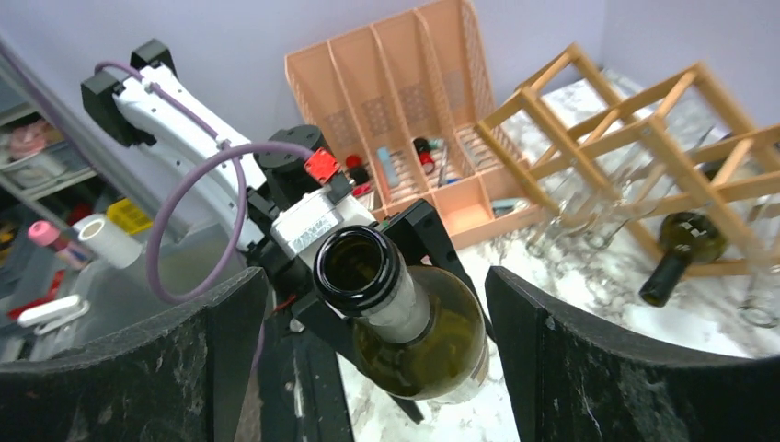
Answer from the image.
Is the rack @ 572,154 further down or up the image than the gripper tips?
In the image, the rack @ 572,154 appears further up.
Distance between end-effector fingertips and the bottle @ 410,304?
That's about 2.3 centimeters.
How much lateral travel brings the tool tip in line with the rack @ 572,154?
For the rack @ 572,154: 23.9 centimeters to the right.
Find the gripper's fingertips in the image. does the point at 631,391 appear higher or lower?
In the image, the point at 631,391 appears lower than the gripper's fingertips.
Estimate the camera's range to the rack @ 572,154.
Looks like 51.4 centimeters.
